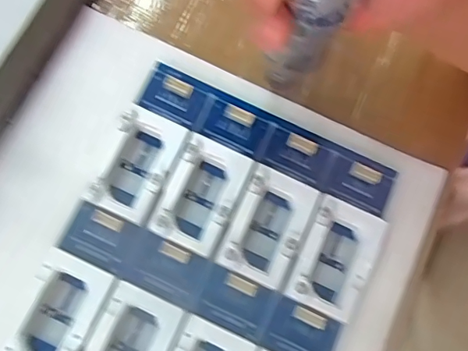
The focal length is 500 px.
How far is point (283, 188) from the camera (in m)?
0.28
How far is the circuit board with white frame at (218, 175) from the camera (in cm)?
28.9
